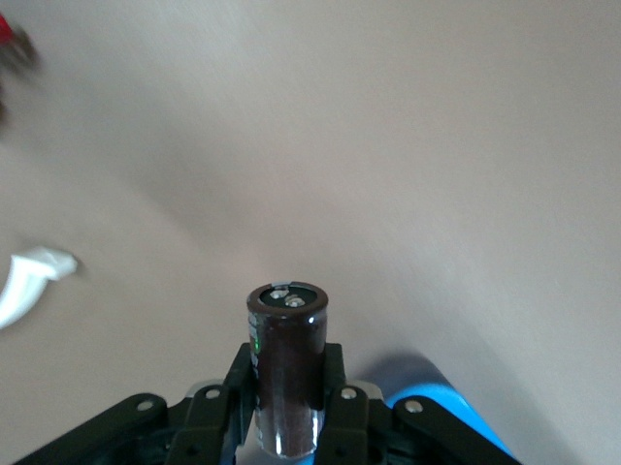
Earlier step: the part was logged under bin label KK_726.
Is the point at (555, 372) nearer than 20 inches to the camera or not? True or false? True
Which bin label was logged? The logged bin label was KK_726.
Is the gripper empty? No, it's holding something.
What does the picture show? A black robotic gripper holds a dark cylindrical component with two metal terminals on top, above a plain light surface with a few other objects partly in view.
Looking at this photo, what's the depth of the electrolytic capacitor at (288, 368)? 5.3 inches
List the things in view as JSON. ["black gripper", "dark cylindrical capacitor", "blue object", "white curved object", "red object at the edge", "light plain surface"]
